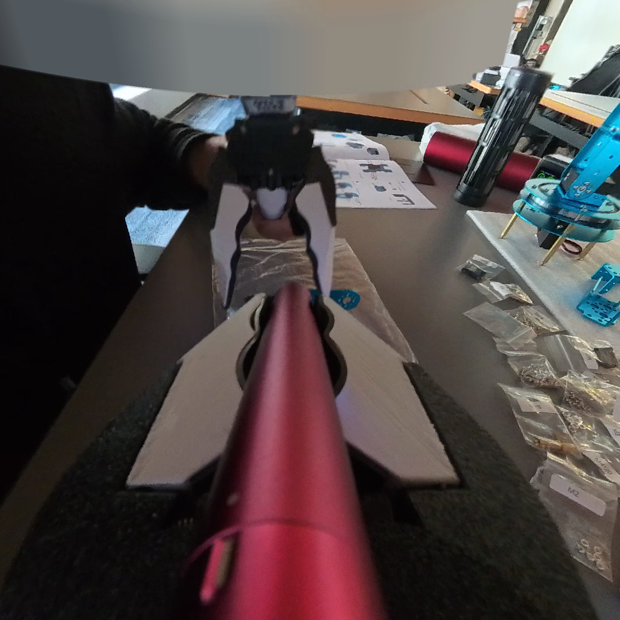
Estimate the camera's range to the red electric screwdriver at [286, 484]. 4.7 cm
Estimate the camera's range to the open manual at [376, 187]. 58.3 cm
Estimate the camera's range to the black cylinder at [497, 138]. 50.9 cm
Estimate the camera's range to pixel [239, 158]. 26.7 cm
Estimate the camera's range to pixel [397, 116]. 114.8 cm
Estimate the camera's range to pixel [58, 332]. 24.4 cm
